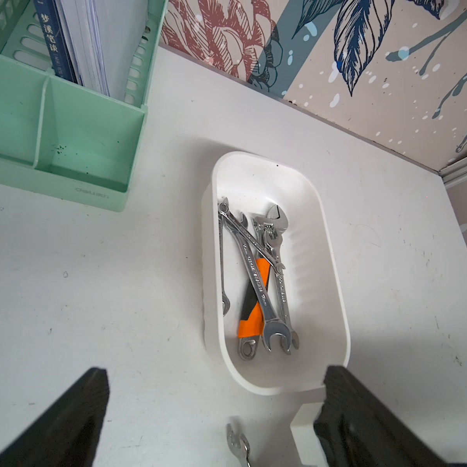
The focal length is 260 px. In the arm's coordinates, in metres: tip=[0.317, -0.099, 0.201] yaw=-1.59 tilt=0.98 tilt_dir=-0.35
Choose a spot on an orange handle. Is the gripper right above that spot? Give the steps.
Orange handle: at (251, 326)
Where the gripper would land: (129, 366)
Error right in the image ≈ 0.132 m
Error up in the image ≈ 0.038 m
Image right, in the arm's axes = (cos(yaw), sin(yaw)) = (cos(-1.59), sin(-1.59)) = (-0.019, -1.000)
Image up, in the arm's axes = (-sin(yaw), cos(yaw)) = (1.000, -0.019)
Move = error right × image right + error up × image up = 0.132 × (-0.019, -1.000) + 0.038 × (1.000, -0.019) = (0.035, -0.133) m
Target = tip + move = (0.317, -0.099) + (0.035, -0.133) = (0.352, -0.232) m
Length of the move = √(0.035² + (-0.133)²) = 0.138 m
Lined up (within 0.02 m)? 0.138 ≥ 0.02, so no
